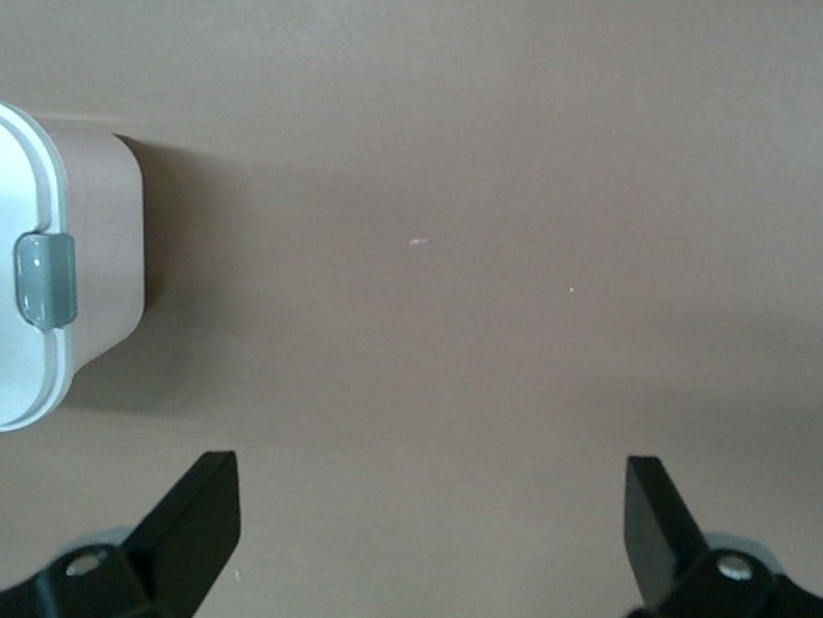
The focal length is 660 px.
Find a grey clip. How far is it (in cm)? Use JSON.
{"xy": [45, 280], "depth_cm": 43.9}
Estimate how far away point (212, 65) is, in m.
0.569
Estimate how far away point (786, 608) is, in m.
0.101
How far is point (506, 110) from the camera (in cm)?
55.1
